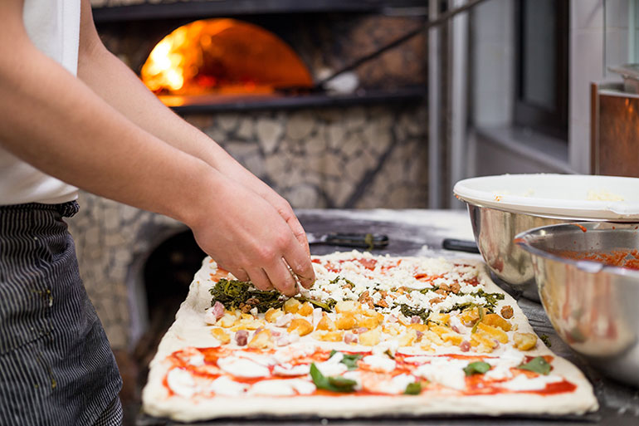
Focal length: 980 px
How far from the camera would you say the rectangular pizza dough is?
86.2 cm.
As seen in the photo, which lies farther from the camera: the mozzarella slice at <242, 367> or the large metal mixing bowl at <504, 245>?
The large metal mixing bowl.
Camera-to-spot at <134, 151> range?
89.8 cm.
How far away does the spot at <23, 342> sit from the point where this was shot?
94.9 cm.
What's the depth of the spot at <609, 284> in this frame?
84.8 cm.
